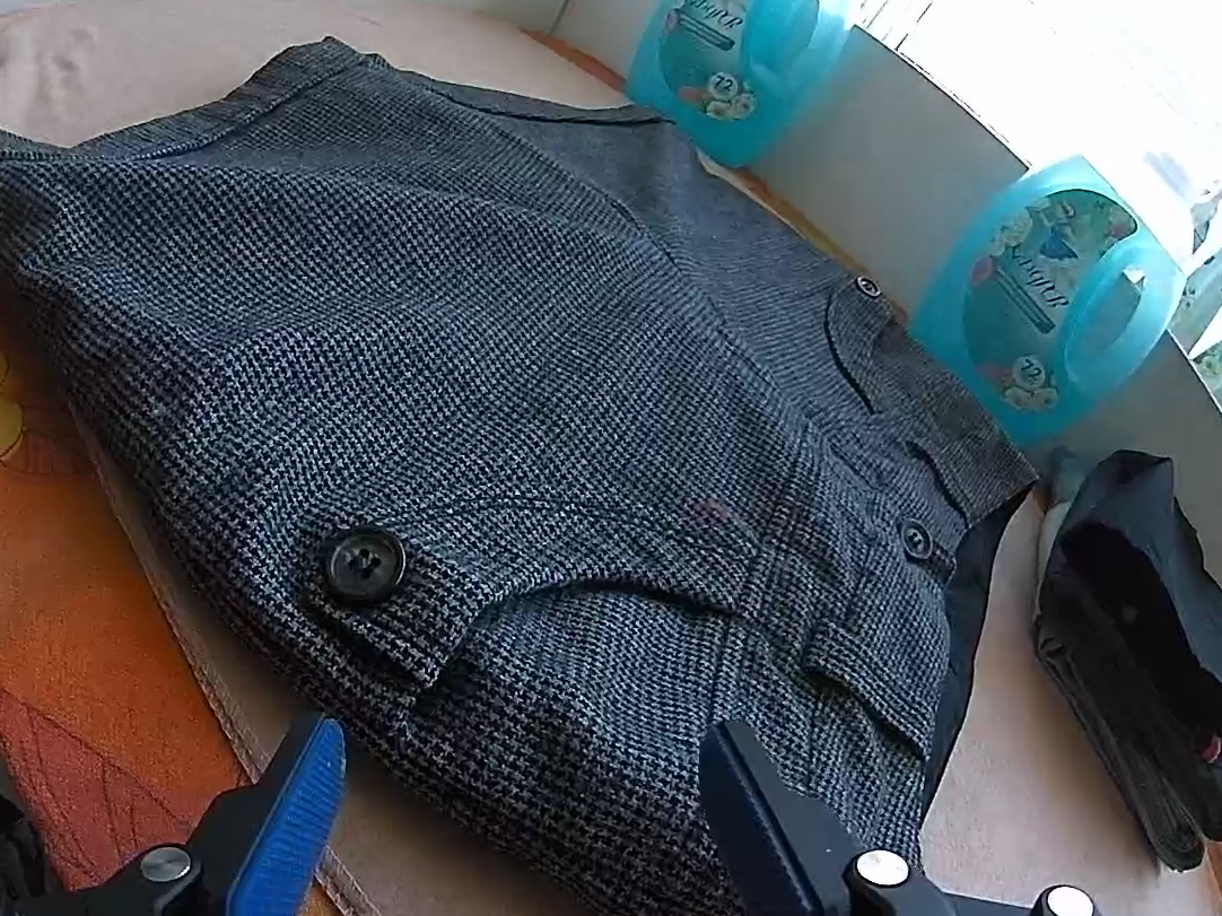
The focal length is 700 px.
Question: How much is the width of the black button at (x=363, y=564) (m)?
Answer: 0.017 metres.

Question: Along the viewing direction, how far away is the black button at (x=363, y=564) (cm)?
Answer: 14.2 centimetres.

